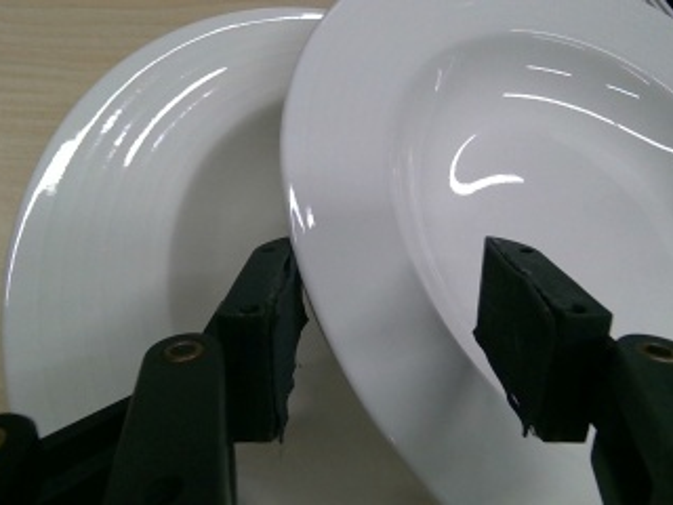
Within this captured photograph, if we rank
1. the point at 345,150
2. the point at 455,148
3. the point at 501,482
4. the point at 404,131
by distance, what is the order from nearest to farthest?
the point at 501,482, the point at 345,150, the point at 404,131, the point at 455,148

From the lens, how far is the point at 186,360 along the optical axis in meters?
0.067

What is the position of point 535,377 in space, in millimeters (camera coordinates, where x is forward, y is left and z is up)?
(75, -33, -21)

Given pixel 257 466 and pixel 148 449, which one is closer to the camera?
pixel 148 449

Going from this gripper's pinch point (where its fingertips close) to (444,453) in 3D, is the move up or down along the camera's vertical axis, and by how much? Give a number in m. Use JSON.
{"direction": "down", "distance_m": 0.031}

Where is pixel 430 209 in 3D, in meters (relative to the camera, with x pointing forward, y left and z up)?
(0.140, -0.029, 0.013)

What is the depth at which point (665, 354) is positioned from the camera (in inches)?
2.60

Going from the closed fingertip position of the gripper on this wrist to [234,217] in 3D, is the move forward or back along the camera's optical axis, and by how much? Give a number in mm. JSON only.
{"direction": "forward", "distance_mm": 27}

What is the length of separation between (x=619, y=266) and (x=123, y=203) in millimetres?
167

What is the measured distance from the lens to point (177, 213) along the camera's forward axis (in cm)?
11.9

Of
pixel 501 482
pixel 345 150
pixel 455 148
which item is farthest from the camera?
pixel 455 148

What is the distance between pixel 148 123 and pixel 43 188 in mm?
31

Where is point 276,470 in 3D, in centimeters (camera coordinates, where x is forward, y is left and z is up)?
(11.1, 1.4, -5.3)

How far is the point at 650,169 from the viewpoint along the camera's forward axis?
17.8cm

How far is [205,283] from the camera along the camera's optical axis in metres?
0.119

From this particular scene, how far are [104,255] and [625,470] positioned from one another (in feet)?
0.352

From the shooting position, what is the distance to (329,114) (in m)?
0.108

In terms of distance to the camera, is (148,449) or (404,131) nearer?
(148,449)

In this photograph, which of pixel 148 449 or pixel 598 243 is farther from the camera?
pixel 598 243

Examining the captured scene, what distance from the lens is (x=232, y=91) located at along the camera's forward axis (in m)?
0.139

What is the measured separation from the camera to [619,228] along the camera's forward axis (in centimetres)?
17.1

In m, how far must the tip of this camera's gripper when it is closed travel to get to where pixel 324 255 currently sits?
0.026

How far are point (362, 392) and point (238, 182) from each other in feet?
0.264

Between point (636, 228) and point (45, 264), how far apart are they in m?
0.194

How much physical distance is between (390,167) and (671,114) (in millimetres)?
139

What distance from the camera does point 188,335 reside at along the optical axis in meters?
0.072

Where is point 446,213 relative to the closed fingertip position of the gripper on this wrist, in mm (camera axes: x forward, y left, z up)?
(35, -21, 19)
